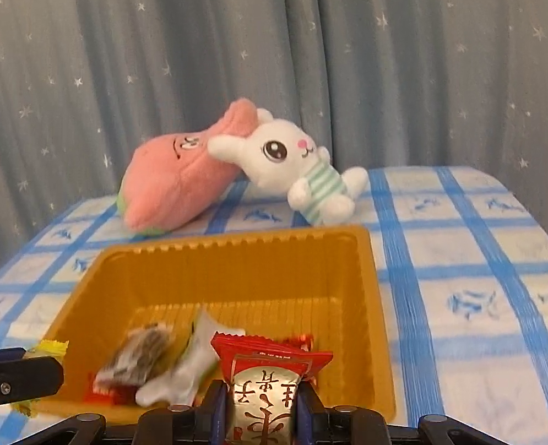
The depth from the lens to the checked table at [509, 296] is 351 millimeters.
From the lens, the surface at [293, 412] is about 113 millimeters away.
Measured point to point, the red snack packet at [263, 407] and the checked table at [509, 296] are 333 millimeters apart.
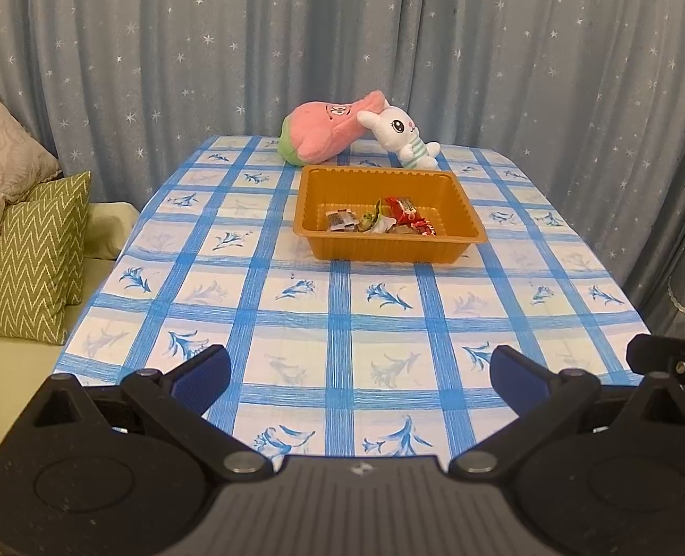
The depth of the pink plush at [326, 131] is 755 millimeters.
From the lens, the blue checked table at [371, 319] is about 481 millimeters away.
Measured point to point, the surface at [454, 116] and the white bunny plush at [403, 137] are 290 millimeters apart.
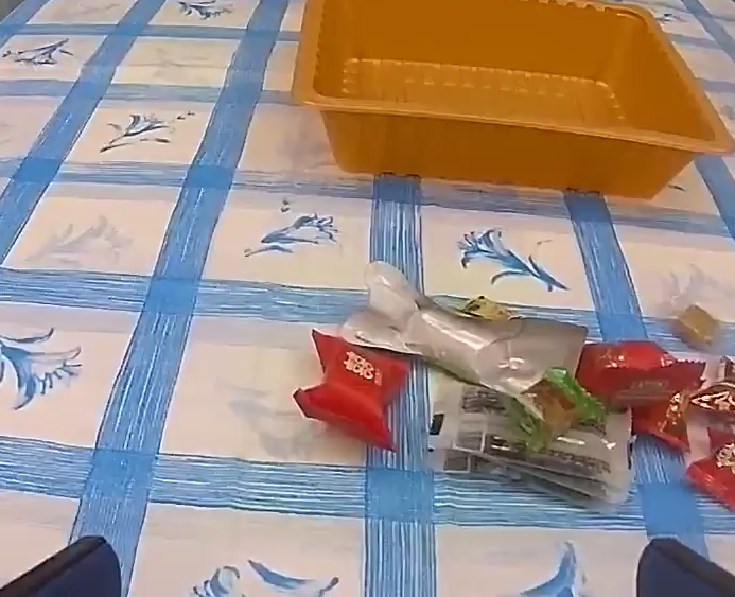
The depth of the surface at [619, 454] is 314 millimeters.
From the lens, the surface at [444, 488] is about 318 millimeters away.
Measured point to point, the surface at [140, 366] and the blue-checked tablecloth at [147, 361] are 5 millimeters apart.
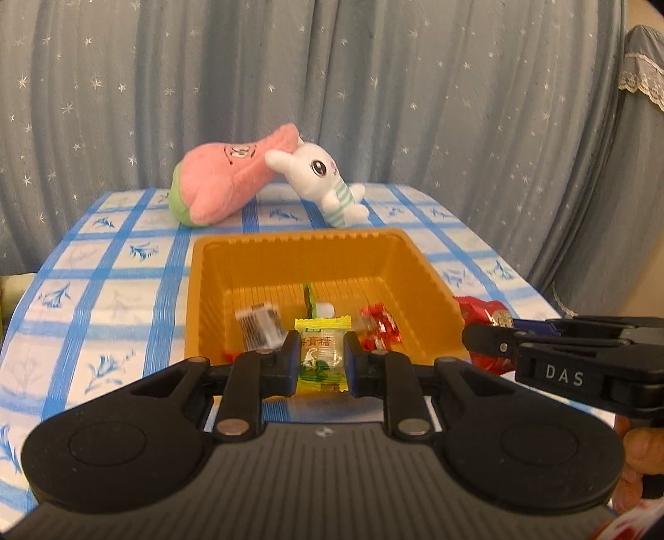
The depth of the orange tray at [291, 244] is 367 millimeters.
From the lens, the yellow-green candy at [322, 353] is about 139 millimeters away.
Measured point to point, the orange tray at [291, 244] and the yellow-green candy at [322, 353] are 240 millimeters apart.
